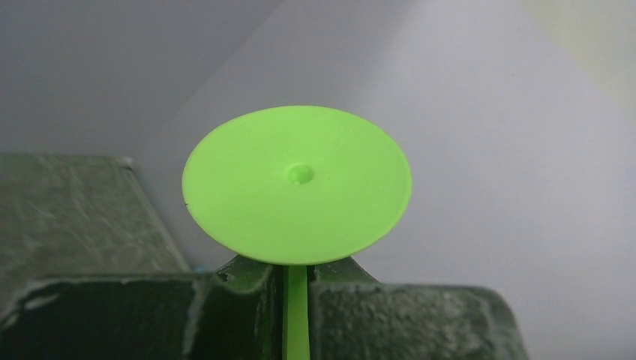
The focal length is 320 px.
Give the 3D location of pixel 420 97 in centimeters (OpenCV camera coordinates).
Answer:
(19.8, -16.1, 61.8)

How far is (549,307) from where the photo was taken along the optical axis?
0.561 m

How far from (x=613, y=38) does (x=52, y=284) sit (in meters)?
0.852

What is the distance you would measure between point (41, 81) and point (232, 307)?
667mm

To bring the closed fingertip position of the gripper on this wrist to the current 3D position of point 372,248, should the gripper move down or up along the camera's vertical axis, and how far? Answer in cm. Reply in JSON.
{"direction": "down", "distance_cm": 11.7}

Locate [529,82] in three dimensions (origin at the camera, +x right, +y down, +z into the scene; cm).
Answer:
(37.2, -17.5, 56.2)

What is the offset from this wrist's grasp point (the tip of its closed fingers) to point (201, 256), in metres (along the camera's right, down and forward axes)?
(-0.277, 0.163, 0.640)

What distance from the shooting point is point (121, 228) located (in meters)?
0.679

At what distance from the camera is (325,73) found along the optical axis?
67.3 centimetres

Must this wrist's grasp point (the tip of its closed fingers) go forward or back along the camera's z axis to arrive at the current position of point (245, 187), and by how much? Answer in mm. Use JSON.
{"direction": "back", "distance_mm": 49}

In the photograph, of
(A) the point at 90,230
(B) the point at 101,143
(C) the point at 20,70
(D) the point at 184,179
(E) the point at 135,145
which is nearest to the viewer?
(D) the point at 184,179

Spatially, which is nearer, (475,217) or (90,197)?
(475,217)

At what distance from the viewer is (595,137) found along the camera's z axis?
1.755 ft

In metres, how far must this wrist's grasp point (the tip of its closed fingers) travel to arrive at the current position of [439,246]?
0.535

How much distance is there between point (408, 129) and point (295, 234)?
57.9 centimetres

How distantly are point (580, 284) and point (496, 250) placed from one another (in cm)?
13.8

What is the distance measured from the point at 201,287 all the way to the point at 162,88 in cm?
76.7

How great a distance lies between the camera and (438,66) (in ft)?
1.988

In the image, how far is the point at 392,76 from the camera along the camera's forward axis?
0.632 metres

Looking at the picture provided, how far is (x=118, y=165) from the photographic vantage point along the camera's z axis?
0.786 meters

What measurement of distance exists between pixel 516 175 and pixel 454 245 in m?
0.168

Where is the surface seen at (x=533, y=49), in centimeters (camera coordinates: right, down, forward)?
(37.8, -23.1, 55.9)

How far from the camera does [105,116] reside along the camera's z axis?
2.178 feet

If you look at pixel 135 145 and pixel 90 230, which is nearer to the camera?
pixel 90 230

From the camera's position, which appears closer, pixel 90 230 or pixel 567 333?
pixel 567 333

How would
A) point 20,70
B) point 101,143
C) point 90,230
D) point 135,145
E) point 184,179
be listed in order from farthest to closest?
1. point 135,145
2. point 101,143
3. point 90,230
4. point 20,70
5. point 184,179

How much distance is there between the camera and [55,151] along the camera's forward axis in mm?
660
